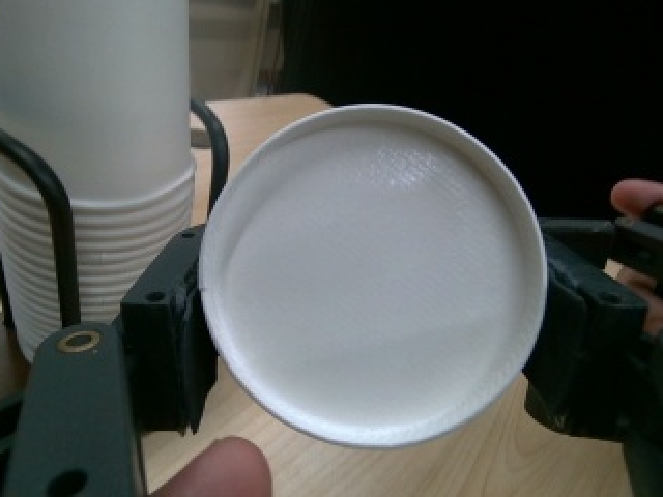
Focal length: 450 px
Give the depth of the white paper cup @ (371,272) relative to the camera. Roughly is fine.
8 cm
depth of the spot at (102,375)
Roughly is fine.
6 cm
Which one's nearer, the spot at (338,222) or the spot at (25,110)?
The spot at (338,222)
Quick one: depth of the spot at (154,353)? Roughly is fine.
7 cm
